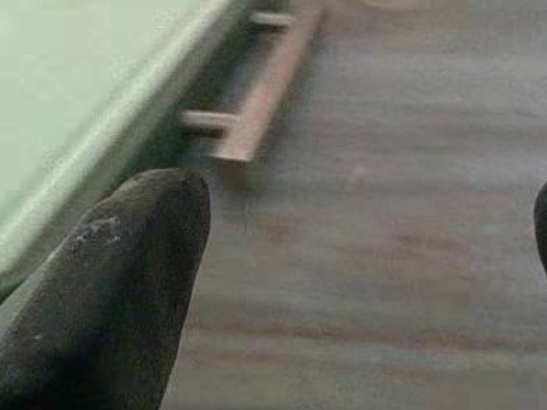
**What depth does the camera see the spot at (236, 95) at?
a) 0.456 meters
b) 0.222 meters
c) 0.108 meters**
b

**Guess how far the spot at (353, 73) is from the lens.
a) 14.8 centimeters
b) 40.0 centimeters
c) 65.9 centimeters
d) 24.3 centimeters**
d

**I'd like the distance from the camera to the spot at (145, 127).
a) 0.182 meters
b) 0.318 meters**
a

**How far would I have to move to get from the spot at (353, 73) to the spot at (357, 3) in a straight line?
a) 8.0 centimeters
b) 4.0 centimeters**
a

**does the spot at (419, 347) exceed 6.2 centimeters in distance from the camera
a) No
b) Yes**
b

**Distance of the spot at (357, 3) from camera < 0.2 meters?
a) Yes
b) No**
b

